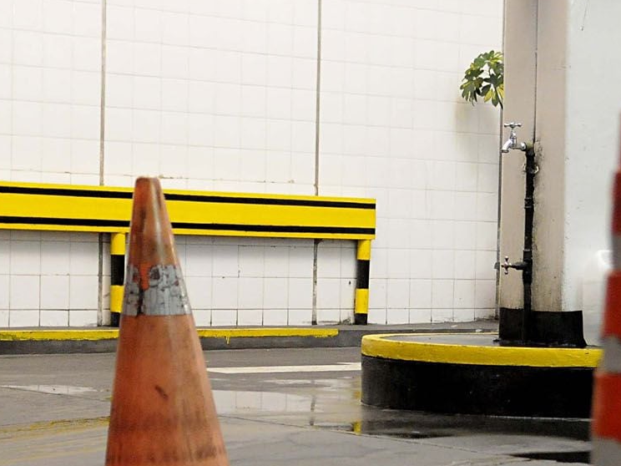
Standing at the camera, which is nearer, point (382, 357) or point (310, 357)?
point (382, 357)

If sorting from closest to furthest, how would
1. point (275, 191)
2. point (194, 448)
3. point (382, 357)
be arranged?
point (194, 448) < point (382, 357) < point (275, 191)

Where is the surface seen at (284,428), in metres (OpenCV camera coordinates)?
(-0.10, 0.71, 5.53)

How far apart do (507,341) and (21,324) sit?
4971 mm

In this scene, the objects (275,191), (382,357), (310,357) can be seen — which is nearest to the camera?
(382,357)

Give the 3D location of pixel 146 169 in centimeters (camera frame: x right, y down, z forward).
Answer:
(-114, -45, 1084)

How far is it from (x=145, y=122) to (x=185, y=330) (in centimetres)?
769

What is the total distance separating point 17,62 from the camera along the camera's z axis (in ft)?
34.0

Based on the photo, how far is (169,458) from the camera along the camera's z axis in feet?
10.3

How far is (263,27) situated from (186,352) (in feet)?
27.1

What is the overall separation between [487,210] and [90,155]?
3378mm

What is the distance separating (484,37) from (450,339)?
6.28 m

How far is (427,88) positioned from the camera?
12.0 m

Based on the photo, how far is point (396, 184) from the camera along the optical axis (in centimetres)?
1188

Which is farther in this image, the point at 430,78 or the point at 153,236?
the point at 430,78

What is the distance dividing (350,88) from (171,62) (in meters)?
1.50

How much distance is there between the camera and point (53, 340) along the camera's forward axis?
32.2 feet

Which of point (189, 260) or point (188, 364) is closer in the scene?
point (188, 364)

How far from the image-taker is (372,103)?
11.8m

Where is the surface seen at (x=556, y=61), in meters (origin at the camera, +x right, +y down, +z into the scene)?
(1.01, -0.71, 6.20)

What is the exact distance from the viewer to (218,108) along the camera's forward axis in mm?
11103

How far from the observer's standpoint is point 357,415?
5.97 metres

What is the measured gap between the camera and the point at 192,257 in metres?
11.0
